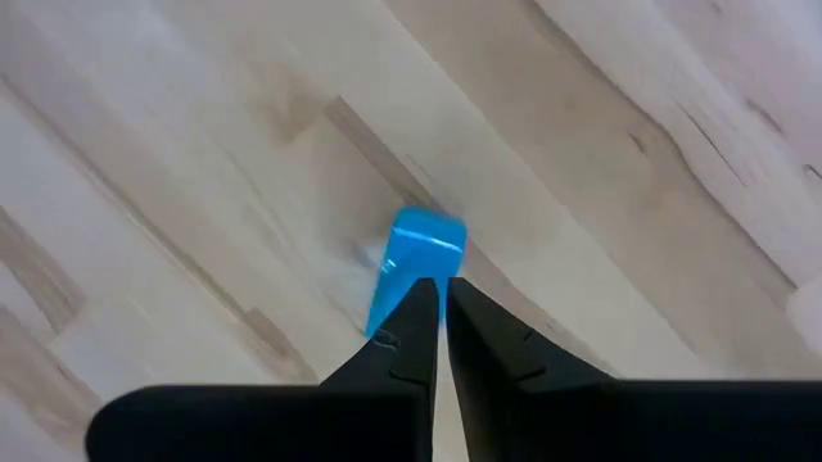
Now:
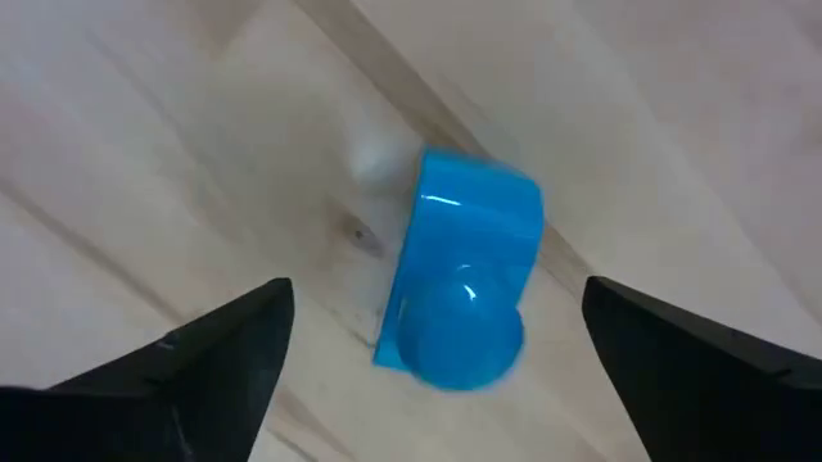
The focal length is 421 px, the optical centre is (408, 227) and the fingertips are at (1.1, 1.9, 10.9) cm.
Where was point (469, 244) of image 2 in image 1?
[422, 259]
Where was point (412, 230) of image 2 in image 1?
[388, 253]
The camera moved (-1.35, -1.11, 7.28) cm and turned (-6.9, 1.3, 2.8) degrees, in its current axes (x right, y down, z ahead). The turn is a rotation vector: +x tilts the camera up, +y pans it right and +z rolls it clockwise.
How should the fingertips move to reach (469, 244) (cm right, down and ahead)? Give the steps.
Match in image 1: (422, 259)
Lens distortion: small
Corrected for the turn = (422, 259) rotated by (6.9, -1.3, -2.8) degrees = (413, 208)
Shift in x = 413 - 469 = -56 px
Pixels from centre = 413 - 408 = 5 px
Depth = (focal length × move right - pixels from centre × move ahead) / shift = (421 × (-1.35) - 5 × 7.28) / (-56) = (-568.35 - 36.4) / (-56) = -604.75 / (-56) = 10.8 cm
Right of the camera = (x - centre x) × depth / focal length = (469 - 408) × 10.8 / 421 = 1.6 cm
Down from the camera = (y - centre y) × depth / focal length = (244 - 227) × 10.8 / 421 = 0.4 cm
Offset = (right, down, depth) - fingertips = (1.6, 0.4, 10.8) - (1.1, 1.9, 10.9) = (0.5, -1.5, -0.1) cm
Is that point where the fingertips would close? maybe
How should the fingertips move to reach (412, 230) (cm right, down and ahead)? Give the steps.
Match in image 1: (388, 253)
Lens distortion: small
Corrected for the turn = (388, 253) rotated by (6.9, -1.3, -2.8) degrees = (378, 203)
Shift in x = 378 - 412 = -34 px
Pixels from centre = 378 - 408 = -30 px
Depth = (focal length × move right - pixels from centre × move ahead) / shift = (421 × (-1.35) - (-30) × 7.28) / (-34) = (-568.35 - (-218.4)) / (-34) = -349.95 / (-34) = 10.3 cm
Right of the camera = (x - centre x) × depth / focal length = (412 - 408) × 10.3 / 421 = 0.1 cm
Down from the camera = (y - centre y) × depth / focal length = (230 - 227) × 10.3 / 421 = 0.1 cm
Offset = (right, down, depth) - fingertips = (0.1, 0.1, 10.3) - (1.1, 1.9, 10.9) = (-1.0, -1.8, -0.6) cm
Is that point where the fingertips would close? no
